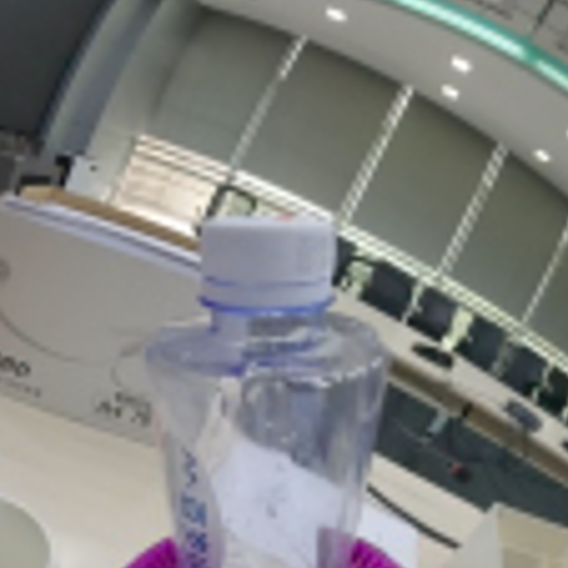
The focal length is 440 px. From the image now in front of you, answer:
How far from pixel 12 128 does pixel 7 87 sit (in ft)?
1.493

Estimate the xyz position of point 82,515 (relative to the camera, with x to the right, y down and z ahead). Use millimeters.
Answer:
(-190, 210, 339)

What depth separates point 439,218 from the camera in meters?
5.083

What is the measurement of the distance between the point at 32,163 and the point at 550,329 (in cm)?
630.5

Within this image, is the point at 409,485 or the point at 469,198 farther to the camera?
the point at 469,198

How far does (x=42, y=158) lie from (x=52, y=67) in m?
0.941

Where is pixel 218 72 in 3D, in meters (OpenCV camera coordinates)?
(-0.758, -2.632, 4.906)

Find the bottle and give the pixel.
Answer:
[263,485]

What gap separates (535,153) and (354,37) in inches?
94.07

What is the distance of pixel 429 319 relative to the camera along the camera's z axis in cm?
490.4

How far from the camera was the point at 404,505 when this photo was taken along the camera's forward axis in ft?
2.034

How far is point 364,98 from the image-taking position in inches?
192.98

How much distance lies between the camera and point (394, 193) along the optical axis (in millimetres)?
5070

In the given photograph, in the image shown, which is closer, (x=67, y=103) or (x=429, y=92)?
(x=67, y=103)

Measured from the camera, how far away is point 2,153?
3130mm

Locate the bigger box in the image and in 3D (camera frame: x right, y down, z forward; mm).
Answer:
(98,309), at (-193, 21, 431)

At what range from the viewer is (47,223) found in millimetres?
398

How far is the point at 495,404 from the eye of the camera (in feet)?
5.721

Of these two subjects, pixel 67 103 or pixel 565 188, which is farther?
pixel 565 188
